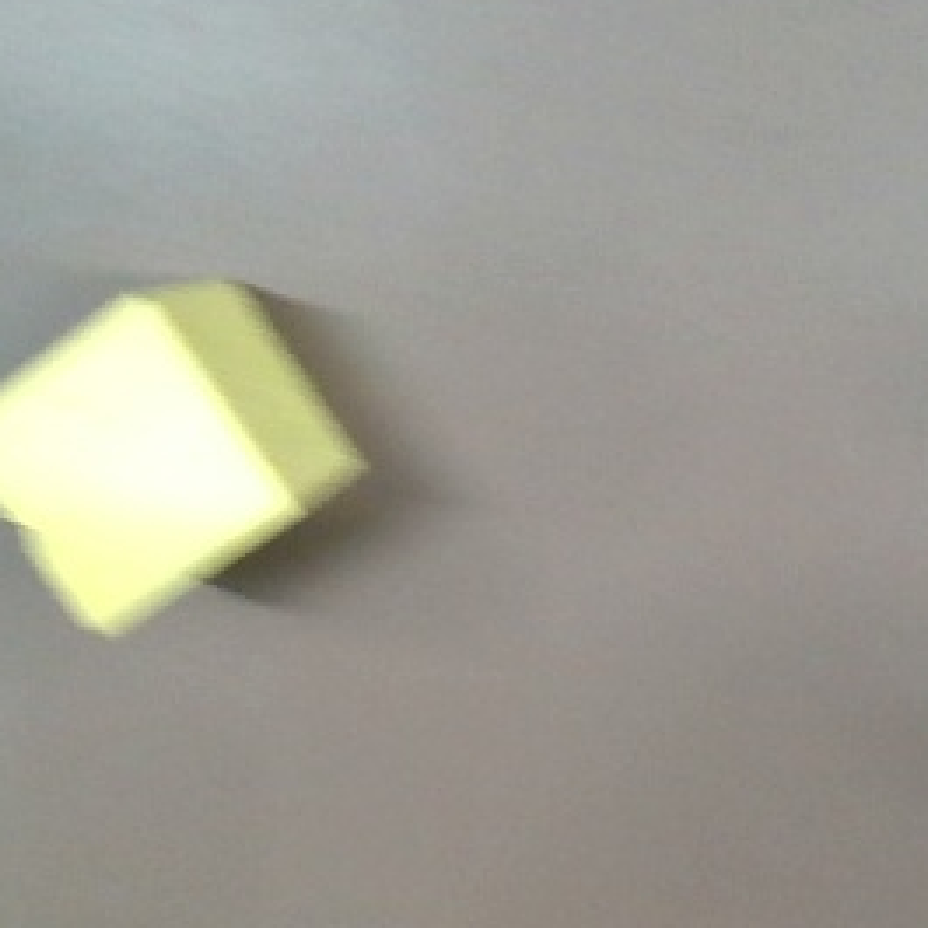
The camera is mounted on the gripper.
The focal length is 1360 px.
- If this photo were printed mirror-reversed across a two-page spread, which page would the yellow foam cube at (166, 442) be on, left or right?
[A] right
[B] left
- [A]
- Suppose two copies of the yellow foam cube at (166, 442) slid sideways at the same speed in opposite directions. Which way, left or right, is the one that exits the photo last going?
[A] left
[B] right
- [B]
